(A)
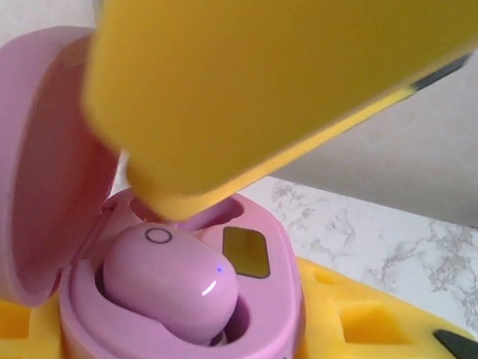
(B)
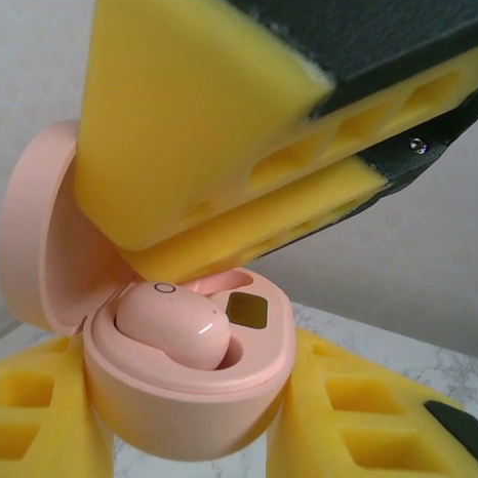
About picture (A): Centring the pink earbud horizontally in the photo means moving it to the right.
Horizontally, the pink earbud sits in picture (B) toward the left.
